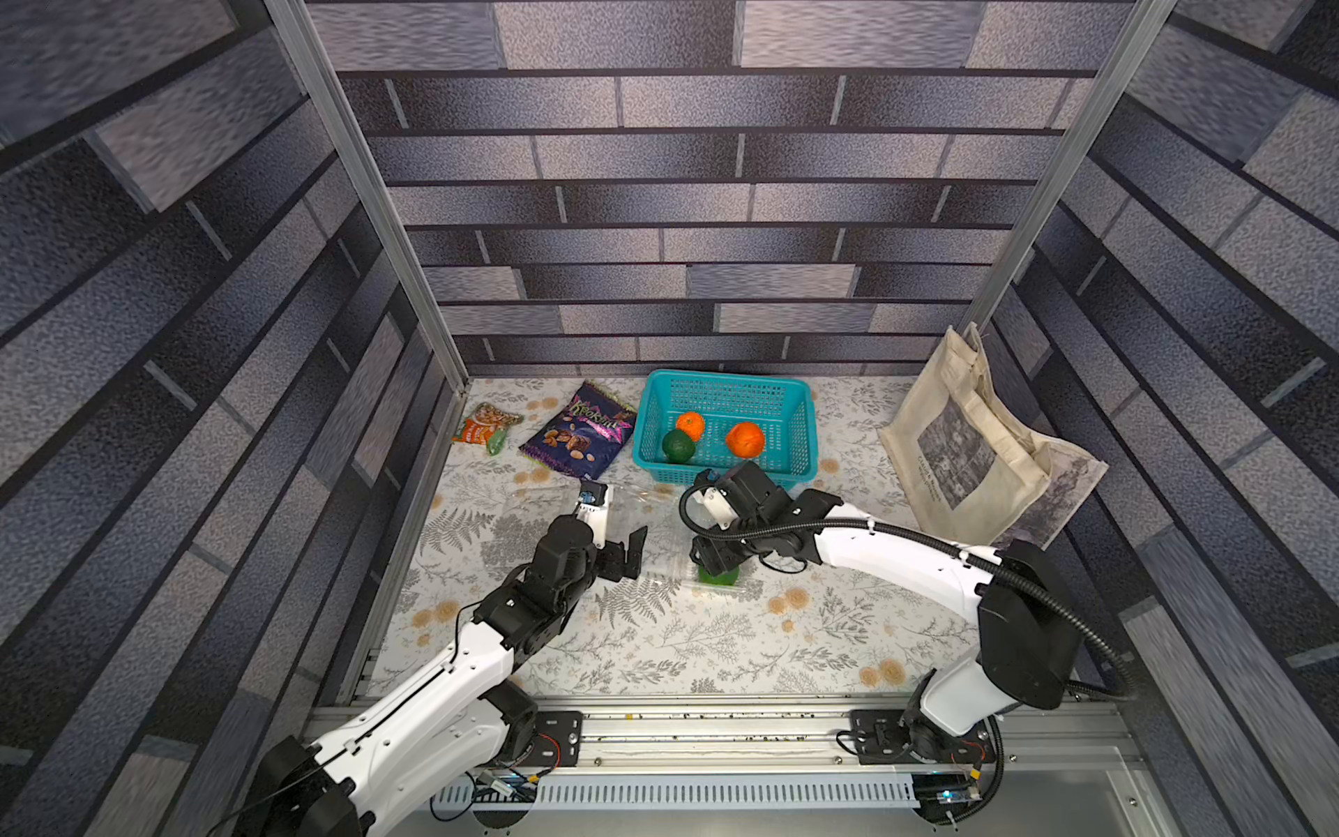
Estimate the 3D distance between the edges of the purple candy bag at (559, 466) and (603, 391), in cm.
20.6
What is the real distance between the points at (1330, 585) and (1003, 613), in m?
0.410
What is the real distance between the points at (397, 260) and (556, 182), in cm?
36.6
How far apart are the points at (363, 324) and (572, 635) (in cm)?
65.7
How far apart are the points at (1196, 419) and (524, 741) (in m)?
0.976
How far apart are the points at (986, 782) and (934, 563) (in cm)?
46.8
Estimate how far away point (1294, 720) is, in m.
0.557
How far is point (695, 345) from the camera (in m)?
1.215
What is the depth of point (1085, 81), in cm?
78.9
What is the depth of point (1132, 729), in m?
0.757
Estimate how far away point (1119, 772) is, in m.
0.734
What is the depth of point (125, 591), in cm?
50.8
